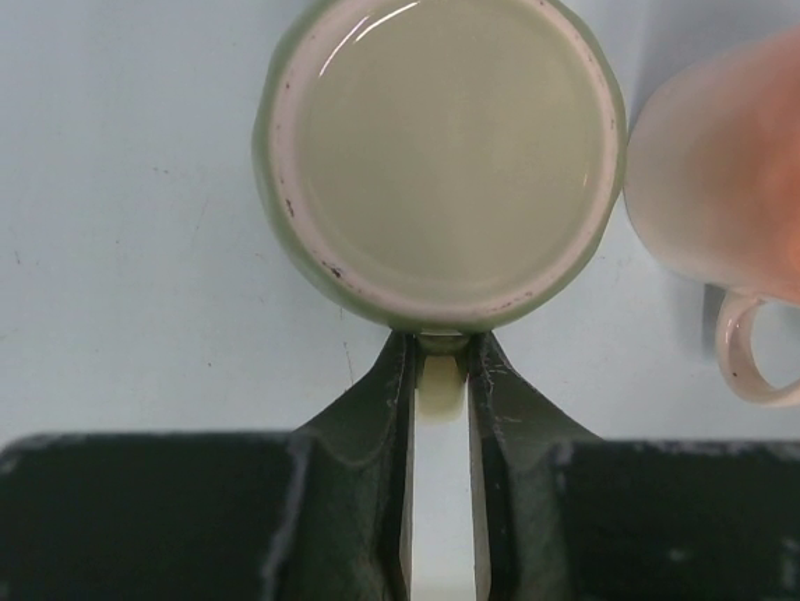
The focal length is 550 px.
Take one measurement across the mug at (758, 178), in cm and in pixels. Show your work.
Real size: about 12.0 cm
Endpoints: (758, 42), (758, 401)
Size in pixels = 401 - 42 = 359 px
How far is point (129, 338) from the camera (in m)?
0.19
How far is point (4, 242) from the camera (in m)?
0.18
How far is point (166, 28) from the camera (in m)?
0.18
